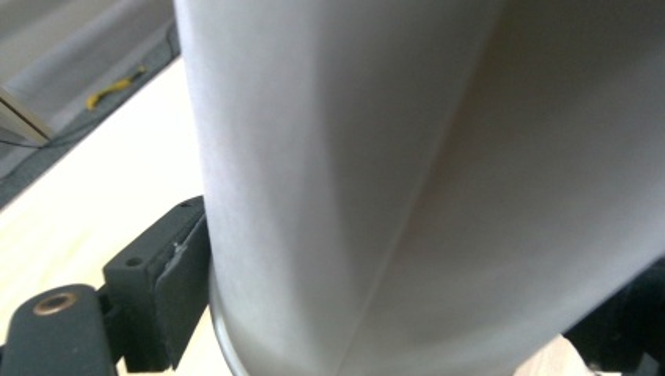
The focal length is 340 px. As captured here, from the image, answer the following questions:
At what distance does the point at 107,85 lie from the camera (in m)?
1.446

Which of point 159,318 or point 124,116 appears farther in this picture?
point 124,116

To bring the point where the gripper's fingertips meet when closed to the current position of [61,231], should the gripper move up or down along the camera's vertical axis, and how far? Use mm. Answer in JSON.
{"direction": "down", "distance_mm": 40}

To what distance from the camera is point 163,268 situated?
2.42 inches

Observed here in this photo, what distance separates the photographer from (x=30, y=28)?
45.60 inches

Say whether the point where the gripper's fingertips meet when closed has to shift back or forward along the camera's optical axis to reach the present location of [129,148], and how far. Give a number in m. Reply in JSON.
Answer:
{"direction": "forward", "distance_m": 0.304}

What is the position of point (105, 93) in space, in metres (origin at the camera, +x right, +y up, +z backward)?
(-0.942, 0.394, -1.408)

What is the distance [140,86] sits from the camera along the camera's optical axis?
1428 mm

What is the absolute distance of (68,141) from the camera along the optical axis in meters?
1.259

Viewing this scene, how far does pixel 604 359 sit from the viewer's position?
0.062 meters

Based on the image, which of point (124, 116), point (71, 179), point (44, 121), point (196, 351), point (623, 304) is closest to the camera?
point (623, 304)

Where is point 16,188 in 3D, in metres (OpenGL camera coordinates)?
(-1.069, -0.005, -1.144)

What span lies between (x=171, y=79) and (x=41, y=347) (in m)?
0.508

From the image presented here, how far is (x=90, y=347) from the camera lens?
46 mm

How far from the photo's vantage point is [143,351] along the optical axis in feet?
0.200

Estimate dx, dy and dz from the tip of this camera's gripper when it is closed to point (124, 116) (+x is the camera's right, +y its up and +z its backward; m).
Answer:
(-0.284, 0.100, -0.334)

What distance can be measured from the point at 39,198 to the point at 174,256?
43.7 cm

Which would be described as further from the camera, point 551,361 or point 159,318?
point 551,361

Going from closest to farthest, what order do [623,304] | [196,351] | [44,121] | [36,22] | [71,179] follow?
1. [623,304]
2. [196,351]
3. [71,179]
4. [36,22]
5. [44,121]

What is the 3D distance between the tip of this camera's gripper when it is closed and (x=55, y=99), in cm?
176.0

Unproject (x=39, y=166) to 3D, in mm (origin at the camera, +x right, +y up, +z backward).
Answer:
(-1032, 73, -1193)

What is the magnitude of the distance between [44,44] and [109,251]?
131.9 cm

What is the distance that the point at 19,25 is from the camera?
1133 millimetres

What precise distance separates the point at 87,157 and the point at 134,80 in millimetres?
1249

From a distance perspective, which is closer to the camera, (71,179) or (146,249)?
(146,249)

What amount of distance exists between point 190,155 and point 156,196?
0.203ft
